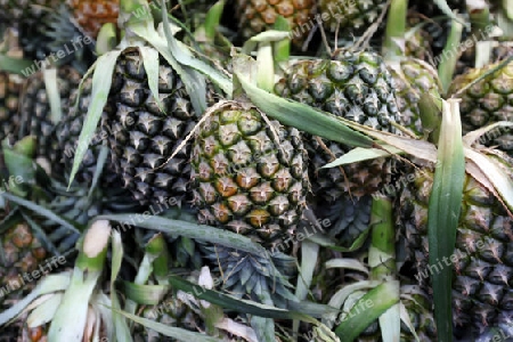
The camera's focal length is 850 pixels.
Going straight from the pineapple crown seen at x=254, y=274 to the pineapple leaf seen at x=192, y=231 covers 0.075 metres.
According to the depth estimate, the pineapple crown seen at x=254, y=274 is 0.841 metres from the camera.
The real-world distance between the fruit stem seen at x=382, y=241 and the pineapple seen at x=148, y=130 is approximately 0.269 metres.
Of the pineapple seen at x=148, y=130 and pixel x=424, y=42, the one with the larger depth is pixel x=424, y=42.
